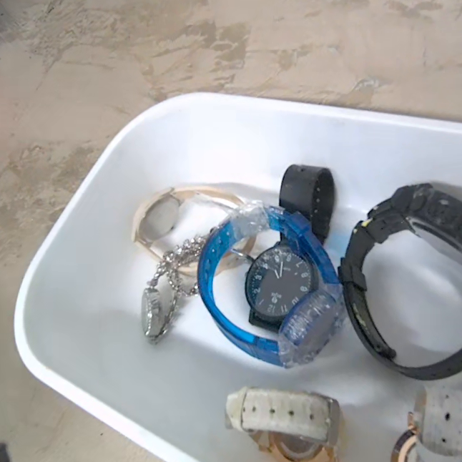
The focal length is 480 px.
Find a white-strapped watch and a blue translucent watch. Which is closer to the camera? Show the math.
White-strapped watch: at (284, 420), depth ≈ 17.8 cm
Blue translucent watch: at (313, 318), depth ≈ 22.0 cm
Compare the depths: 17.8 < 22.0
Closer: white-strapped watch
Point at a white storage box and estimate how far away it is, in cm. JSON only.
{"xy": [156, 390], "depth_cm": 26.5}
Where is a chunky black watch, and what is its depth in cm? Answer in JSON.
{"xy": [418, 208], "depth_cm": 21.7}
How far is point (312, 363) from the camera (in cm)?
24.7
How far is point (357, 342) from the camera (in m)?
0.246
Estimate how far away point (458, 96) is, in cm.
30.9
